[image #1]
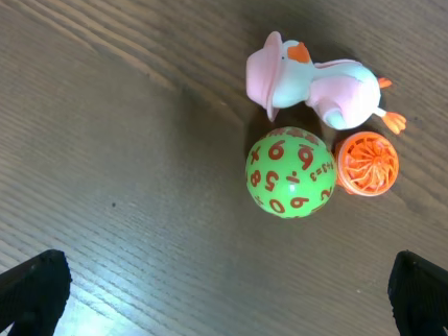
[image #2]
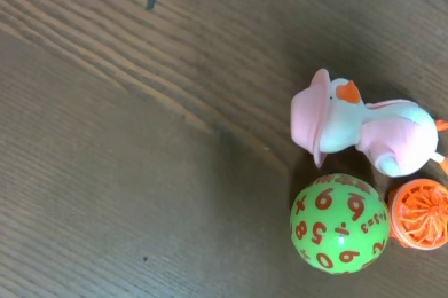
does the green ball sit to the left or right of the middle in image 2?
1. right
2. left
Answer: 1.
